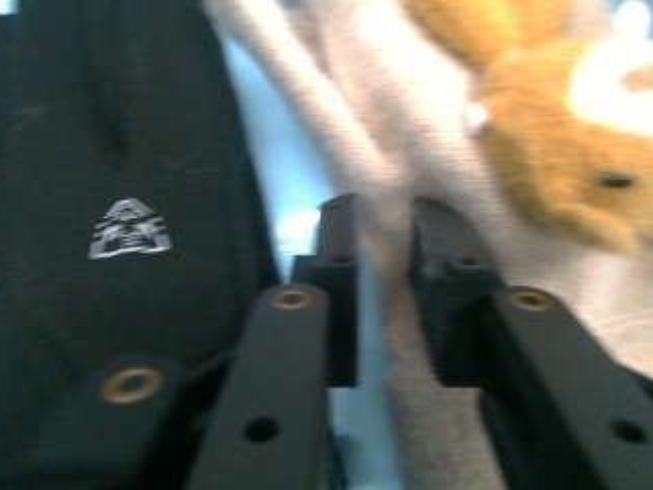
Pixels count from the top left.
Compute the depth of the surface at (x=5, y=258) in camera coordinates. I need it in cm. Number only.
10.3
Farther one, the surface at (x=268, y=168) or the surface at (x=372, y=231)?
surface at (x=268, y=168)
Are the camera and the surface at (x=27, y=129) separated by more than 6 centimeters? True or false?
true
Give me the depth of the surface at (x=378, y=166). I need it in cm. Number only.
9.8
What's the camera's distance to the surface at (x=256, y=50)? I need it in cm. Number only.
10.5
